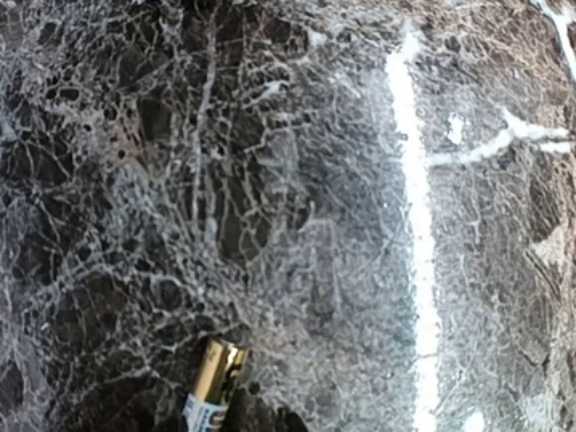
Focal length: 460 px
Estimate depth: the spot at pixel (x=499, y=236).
about 5.2 in
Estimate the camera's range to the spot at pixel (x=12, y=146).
about 4.4 in
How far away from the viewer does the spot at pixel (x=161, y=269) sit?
about 4.5 in
